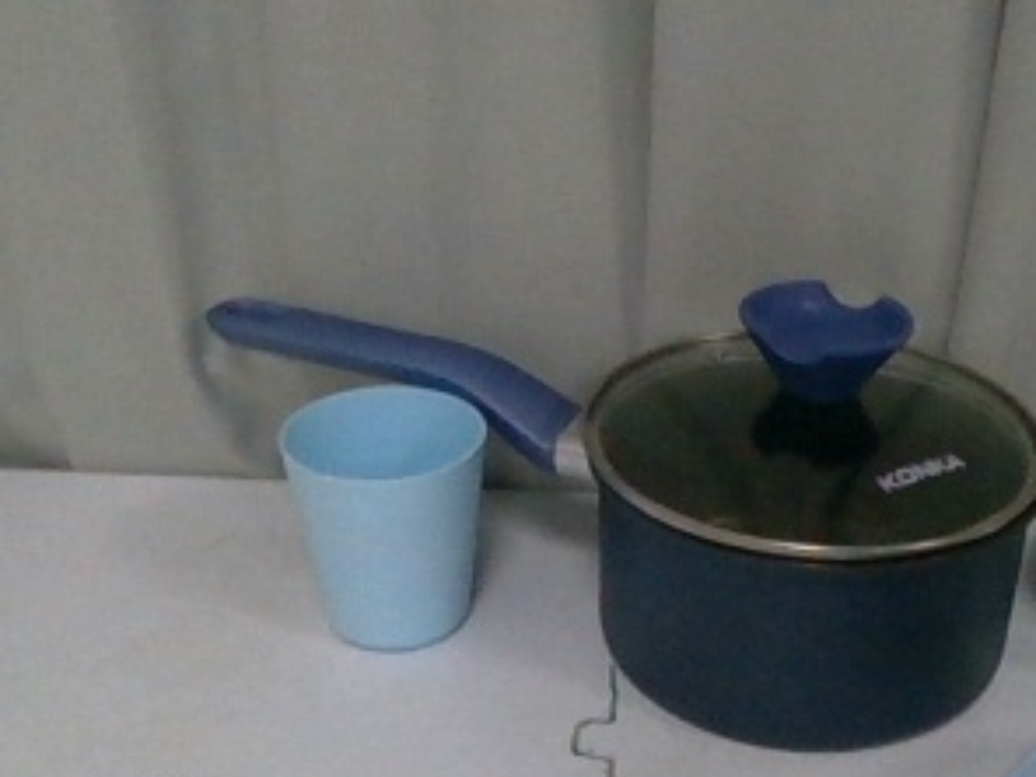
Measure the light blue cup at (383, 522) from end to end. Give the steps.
Physical span ≈ 10.3 cm
Endpoints: (383, 386), (383, 649)
Span in pixels = 649 - 386 = 263 px
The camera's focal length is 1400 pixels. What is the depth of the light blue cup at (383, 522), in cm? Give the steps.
Depth = focal length × physical span / span in pixels = 1400 × 10.3 / 263 = 54.8 cm
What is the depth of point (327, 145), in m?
0.540
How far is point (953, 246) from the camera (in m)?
0.563
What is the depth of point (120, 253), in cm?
57.3
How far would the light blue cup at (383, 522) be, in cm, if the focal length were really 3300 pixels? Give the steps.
Depth = focal length × physical span / span in pixels = 3300 × 10.3 / 263 = 129.2 cm
